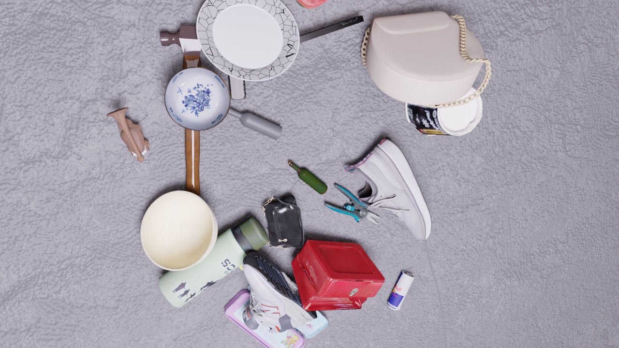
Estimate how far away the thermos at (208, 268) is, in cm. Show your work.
Opposite edges: (165, 297), (263, 227)
Physical span across the view ≈ 24.8 cm
Span in the image = √((263 - 165)² + (297 - 227)²) = 120 px
Focal length ≈ 440 px
Distance = focal length × physical span / span in the image = 440 × 24.8 / 120 = 90.9 cm
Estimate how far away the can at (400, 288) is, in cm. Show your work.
Opposite edges: (409, 272), (391, 308)
Physical span across the view ≈ 9.9 cm
Span in the image = √((409 - 391)² + (308 - 272)²) = 40 px
Distance = focal length × physical span / span in the image = 440 × 9.9 / 40 = 108.9 cm
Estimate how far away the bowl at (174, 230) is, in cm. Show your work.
Opposite edges: (179, 190), (179, 270)
Physical span across the view ≈ 15.7 cm
Span in the image = 270 - 190 = 80 px
Distance = focal length × physical span / span in the image = 440 × 15.7 / 80 = 86.3 cm
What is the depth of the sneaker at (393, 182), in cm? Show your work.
Opposite edges: (375, 145), (427, 238)
Physical span across the view ≈ 23.5 cm
Span in the image = √((427 - 375)² + (238 - 145)²) = 107 px
Distance = focal length × physical span / span in the image = 440 × 23.5 / 107 = 96.6 cm
